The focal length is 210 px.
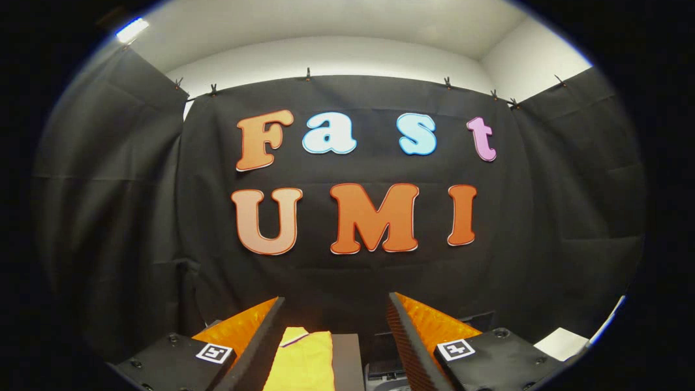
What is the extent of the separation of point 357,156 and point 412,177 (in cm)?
26.4

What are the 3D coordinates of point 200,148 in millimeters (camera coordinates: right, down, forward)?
(-736, -290, 847)

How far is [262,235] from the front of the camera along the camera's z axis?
0.818 meters

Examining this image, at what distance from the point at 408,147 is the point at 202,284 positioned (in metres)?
1.215

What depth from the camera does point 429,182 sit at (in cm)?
90.0

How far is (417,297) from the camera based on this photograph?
32.17 inches

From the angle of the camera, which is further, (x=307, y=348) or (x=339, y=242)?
(x=339, y=242)

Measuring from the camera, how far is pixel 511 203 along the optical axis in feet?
3.043

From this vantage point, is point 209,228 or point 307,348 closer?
point 307,348

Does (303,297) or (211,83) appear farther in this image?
(211,83)

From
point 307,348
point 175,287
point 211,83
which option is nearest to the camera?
point 307,348

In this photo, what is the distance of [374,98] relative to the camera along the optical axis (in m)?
0.965

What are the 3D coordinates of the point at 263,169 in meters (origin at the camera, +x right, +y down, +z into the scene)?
(-0.365, -0.136, 0.869)

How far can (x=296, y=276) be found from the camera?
800 mm

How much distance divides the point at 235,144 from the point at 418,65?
1253 mm

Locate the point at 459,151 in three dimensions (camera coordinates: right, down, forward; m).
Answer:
(0.573, -0.264, 0.942)

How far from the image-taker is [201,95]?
2.970 feet

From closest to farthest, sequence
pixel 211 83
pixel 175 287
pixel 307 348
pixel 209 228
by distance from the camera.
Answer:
pixel 307 348, pixel 175 287, pixel 209 228, pixel 211 83

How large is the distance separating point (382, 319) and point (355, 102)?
1199mm

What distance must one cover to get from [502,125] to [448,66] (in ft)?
2.042

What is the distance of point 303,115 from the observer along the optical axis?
0.930 meters

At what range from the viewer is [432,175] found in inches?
35.71

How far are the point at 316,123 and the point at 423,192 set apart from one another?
60.6 cm
